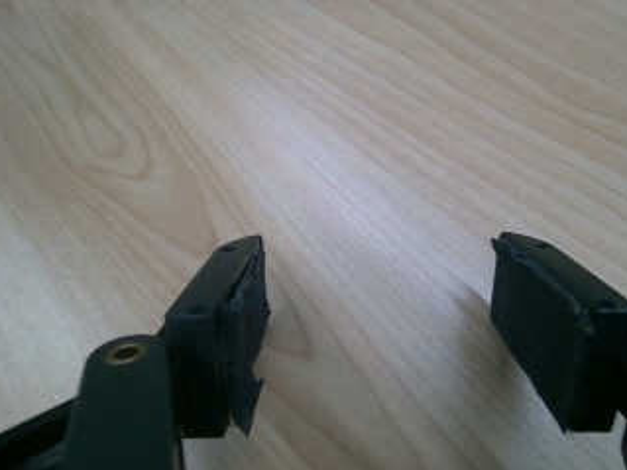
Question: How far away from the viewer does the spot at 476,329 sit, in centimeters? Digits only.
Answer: 10.4

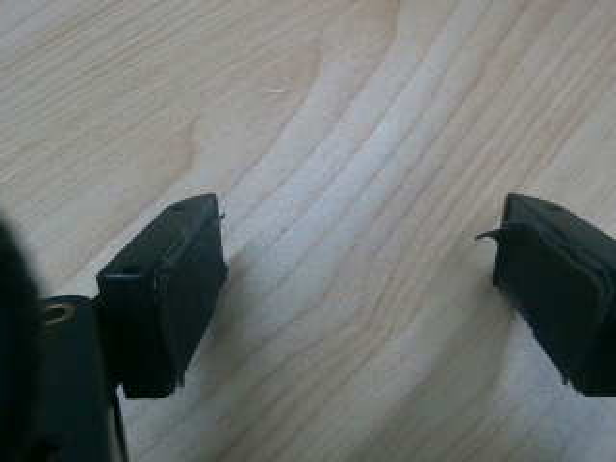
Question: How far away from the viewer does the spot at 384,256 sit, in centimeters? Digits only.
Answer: 10.7

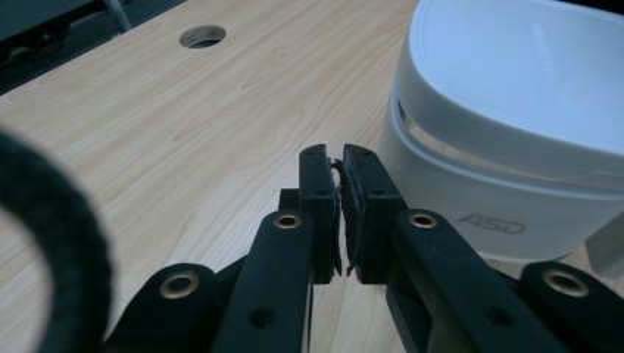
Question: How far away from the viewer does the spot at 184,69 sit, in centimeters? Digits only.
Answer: 30.4

